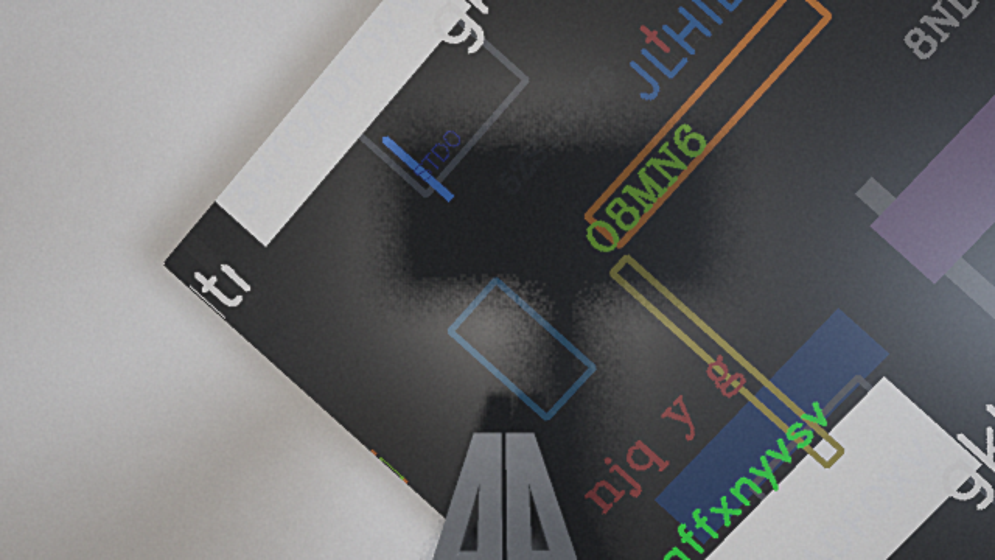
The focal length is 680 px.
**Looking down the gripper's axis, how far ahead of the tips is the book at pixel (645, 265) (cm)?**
Approx. 4 centimetres.

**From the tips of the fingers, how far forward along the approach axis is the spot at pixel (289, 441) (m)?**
That'd be 0.04 metres.

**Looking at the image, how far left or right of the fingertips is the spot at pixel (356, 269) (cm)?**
Maybe 3 centimetres left.

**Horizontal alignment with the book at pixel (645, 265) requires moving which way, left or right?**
I'd say right.

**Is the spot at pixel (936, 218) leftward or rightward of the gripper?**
Should be right.

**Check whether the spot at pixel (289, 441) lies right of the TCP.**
no

